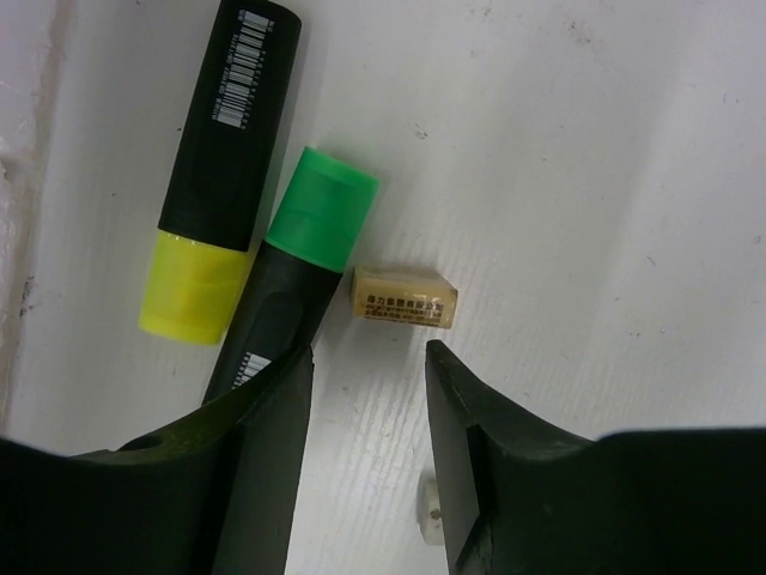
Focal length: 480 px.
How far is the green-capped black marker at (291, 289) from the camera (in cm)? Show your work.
Physical size ≈ 2.6 cm
Endpoints: (251, 271), (327, 306)
Size in pixels = √((327 - 251)² + (306 - 271)²) = 84 px
Distance from the camera = focal length · physical size / size in pixels = 480 · 2.6 / 84 = 14.9 cm
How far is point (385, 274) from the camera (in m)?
0.157
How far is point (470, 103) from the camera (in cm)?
15.9
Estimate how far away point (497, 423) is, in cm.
8.2
